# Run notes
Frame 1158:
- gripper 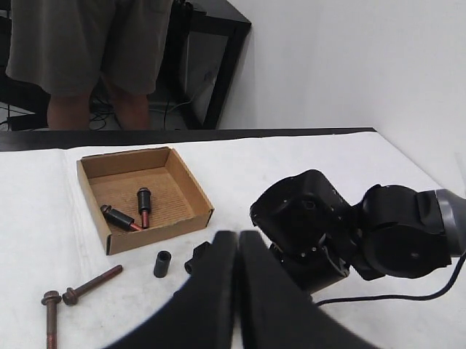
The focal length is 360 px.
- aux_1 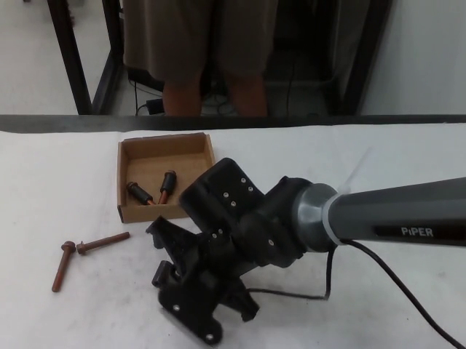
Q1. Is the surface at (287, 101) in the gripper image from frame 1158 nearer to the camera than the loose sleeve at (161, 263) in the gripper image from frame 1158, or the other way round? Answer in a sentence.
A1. Weighing the loose sleeve at (161, 263) in the gripper image from frame 1158 against the surface at (287, 101) in the gripper image from frame 1158 for camera distance, the nearer is the loose sleeve at (161, 263) in the gripper image from frame 1158.

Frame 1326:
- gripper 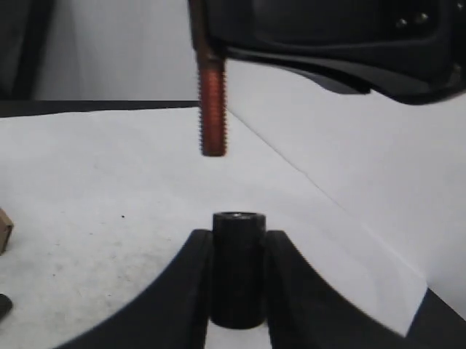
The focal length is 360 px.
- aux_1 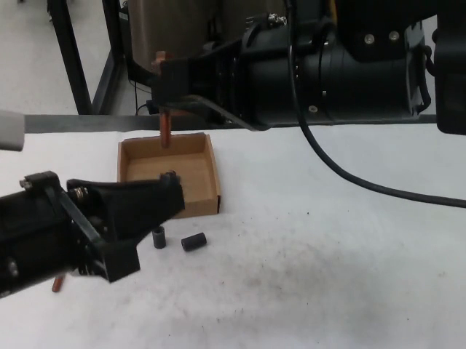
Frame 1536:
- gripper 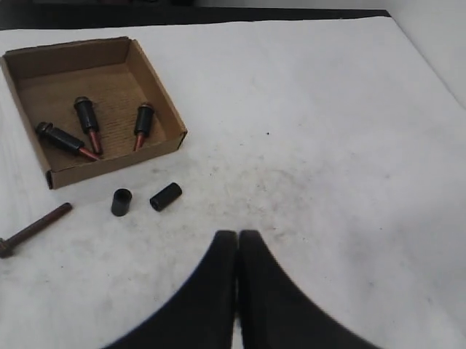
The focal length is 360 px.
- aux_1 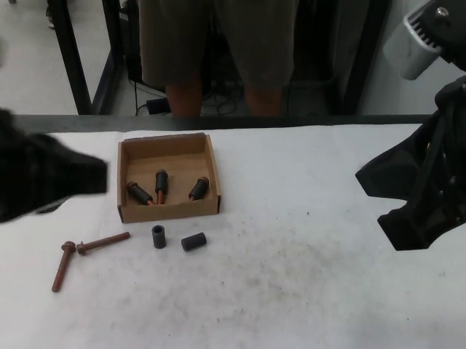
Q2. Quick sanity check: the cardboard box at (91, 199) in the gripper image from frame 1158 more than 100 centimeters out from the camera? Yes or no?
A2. no

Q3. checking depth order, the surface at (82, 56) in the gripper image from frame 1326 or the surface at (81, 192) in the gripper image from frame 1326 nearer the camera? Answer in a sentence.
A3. Comparing how far the surface at (82, 56) in the gripper image from frame 1326 and the surface at (81, 192) in the gripper image from frame 1326 are from the camera, the nearer is the surface at (81, 192) in the gripper image from frame 1326.

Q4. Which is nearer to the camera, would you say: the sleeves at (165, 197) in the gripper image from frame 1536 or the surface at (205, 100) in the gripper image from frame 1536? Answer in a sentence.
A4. Comparing the sleeves at (165, 197) in the gripper image from frame 1536 with the surface at (205, 100) in the gripper image from frame 1536, the nearer to the camera is the sleeves at (165, 197) in the gripper image from frame 1536.

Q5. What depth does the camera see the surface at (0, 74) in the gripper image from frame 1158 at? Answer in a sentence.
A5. Relative to the camera, the surface at (0, 74) in the gripper image from frame 1158 sits at a depth of 160.6 centimeters.

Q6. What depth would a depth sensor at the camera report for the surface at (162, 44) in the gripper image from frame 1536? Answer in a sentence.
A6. The camera depth at the surface at (162, 44) in the gripper image from frame 1536 is 53.2 centimeters.

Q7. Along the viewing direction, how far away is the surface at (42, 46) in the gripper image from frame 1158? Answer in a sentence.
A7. The surface at (42, 46) in the gripper image from frame 1158 lies at roughly 93.3 centimeters from the camera.

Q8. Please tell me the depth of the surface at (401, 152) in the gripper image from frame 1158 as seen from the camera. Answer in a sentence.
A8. Along the camera's viewing axis, the surface at (401, 152) in the gripper image from frame 1158 is 93.5 centimeters out.

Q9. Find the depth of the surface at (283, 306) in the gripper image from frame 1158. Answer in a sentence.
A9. The distance from the camera to the surface at (283, 306) in the gripper image from frame 1158 comes out to 7.3 centimeters.

